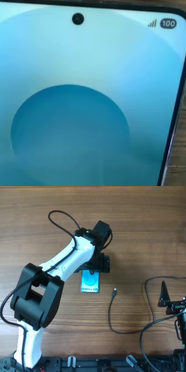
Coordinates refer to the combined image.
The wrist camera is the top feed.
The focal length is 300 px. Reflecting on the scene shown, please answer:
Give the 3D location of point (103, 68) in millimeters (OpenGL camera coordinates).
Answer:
(3, 8, -95)

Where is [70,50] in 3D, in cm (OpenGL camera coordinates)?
(-0.7, 1.3, -9.1)

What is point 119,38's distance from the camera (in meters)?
0.09

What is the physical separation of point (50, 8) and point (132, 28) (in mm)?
25

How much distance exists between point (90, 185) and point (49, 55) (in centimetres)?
5.3

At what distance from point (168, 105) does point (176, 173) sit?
1.42 inches

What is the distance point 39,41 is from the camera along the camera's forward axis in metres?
0.09

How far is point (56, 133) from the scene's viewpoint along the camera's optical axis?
0.10m

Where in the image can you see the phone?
[74, 131]

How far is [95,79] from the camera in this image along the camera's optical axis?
9.6 cm

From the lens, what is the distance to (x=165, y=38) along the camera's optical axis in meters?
0.09

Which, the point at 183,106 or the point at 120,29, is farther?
the point at 183,106

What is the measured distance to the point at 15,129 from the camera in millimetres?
103

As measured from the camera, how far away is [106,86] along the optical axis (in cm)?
9.7

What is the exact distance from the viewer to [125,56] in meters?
0.09

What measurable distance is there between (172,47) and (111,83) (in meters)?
0.02
